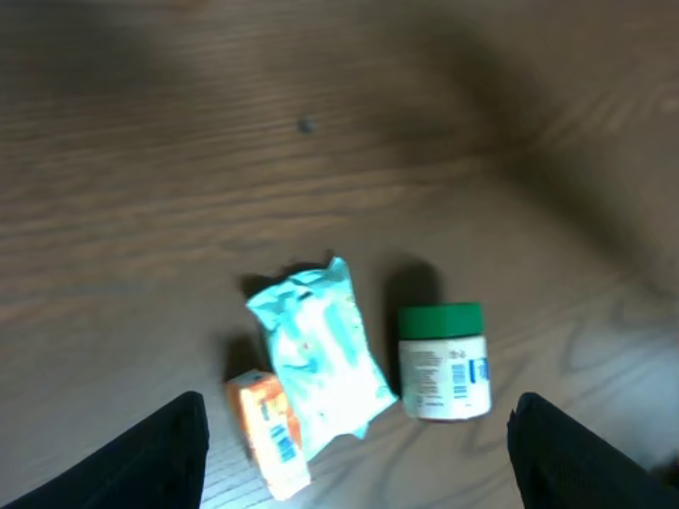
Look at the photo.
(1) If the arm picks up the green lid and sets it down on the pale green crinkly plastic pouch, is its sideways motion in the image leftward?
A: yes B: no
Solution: A
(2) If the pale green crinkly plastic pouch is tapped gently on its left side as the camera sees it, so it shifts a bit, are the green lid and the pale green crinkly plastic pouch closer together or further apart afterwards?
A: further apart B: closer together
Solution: B
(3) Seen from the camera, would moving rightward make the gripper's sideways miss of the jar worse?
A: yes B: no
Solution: B
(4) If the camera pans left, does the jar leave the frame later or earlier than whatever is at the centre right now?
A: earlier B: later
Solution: A
